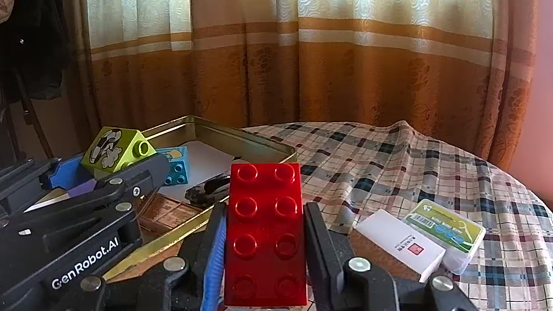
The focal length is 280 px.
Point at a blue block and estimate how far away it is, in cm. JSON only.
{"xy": [177, 155], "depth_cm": 32.2}
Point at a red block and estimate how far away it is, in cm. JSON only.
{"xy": [264, 251], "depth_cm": 10.0}
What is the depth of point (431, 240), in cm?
19.3
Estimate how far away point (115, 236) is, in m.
0.09
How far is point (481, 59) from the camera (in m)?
0.49
